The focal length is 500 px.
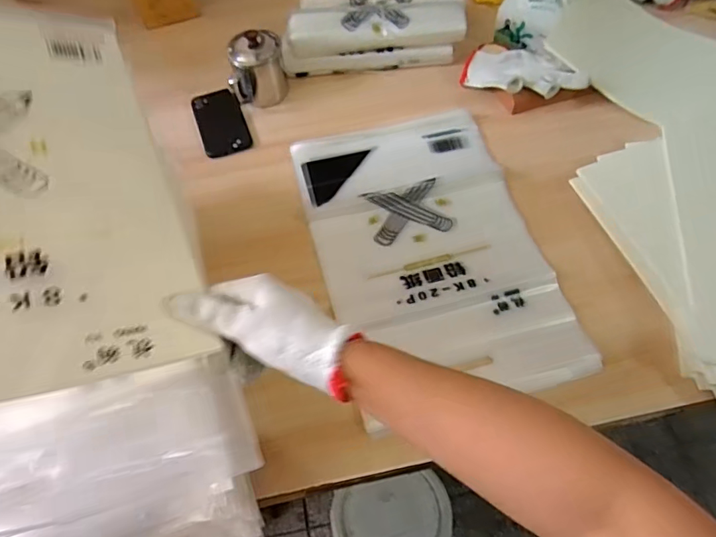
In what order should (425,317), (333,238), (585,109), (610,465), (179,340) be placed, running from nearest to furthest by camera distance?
(610,465)
(179,340)
(425,317)
(333,238)
(585,109)

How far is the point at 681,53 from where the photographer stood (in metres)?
0.792

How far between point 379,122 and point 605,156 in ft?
1.135

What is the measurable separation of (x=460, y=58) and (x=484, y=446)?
75.5 cm

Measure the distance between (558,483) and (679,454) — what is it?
4.098 ft

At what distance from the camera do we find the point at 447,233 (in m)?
0.693

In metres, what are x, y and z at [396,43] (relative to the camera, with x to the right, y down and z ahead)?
(0.063, -0.371, 0.825)

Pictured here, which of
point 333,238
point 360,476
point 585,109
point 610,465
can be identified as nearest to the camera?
point 610,465

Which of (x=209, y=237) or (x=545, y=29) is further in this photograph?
(x=545, y=29)

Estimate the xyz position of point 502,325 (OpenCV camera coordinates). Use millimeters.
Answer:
(179, 70, 620)

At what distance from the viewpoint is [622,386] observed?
572mm

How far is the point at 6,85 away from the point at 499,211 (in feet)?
1.857

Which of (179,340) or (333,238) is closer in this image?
(179,340)

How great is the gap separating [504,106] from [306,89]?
0.335 m

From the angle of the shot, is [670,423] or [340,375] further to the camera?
[670,423]

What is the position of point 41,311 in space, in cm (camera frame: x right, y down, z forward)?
(-20.5, 2.8, 32.4)

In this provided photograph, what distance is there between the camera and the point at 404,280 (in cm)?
66.2

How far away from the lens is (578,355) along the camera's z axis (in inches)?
22.91

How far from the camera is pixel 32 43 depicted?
44.9 cm

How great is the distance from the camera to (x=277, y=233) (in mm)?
700

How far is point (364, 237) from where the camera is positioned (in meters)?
0.695

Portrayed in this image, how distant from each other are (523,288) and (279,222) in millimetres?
343

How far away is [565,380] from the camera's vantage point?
0.582m
